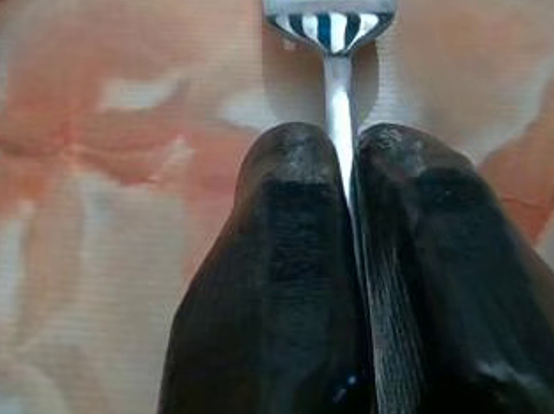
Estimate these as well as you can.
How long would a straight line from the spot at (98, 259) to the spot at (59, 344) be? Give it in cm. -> Around 1.3 centimeters.
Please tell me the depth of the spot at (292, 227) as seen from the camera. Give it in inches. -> The depth is 2.9 inches.
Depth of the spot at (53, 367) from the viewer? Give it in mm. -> Approximately 98 millimeters.
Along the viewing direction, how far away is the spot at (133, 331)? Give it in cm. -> About 10.0 centimeters from the camera.
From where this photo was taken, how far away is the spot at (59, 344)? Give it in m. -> 0.100 meters, roughly.
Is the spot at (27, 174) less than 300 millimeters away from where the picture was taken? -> Yep.
